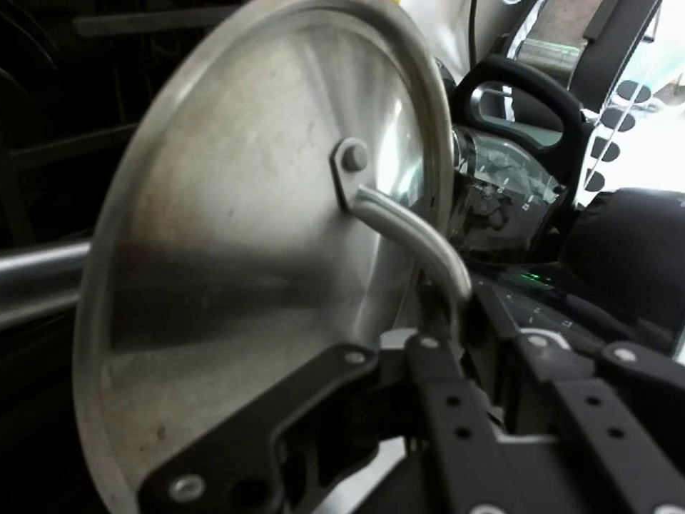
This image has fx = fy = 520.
Check if pixel column 432, row 277 is closer to camera than pixel column 443, row 355. no
How distant is pixel column 287, row 303 from pixel column 465, row 127, in m? Somewhere around 0.326 m.
So how far is pixel column 294, row 195 from pixel column 561, row 288, in m? My estimate is 0.279 m.
Can you tell me which is farther away, pixel column 465, row 127 or pixel column 561, row 288? Pixel column 465, row 127 sits farther back.
Find the depth of pixel column 287, row 303. Measure in m. The camera is 0.183 m from pixel column 287, row 303.
Where along the depth axis is pixel column 337, row 233, counting from the camera, in m? Somewhere near 0.189 m.
